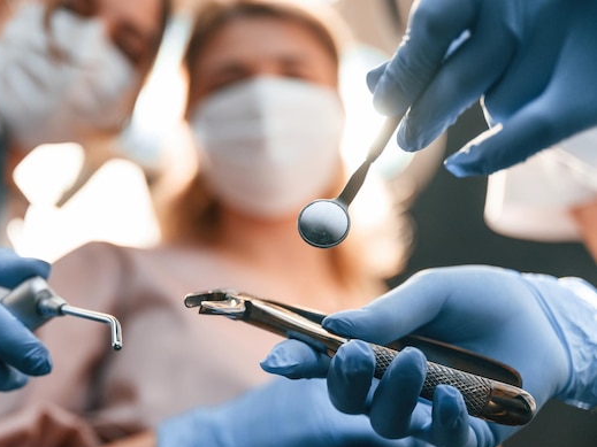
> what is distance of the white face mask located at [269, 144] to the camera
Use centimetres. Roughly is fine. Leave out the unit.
89
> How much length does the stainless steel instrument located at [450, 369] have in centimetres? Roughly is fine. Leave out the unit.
18
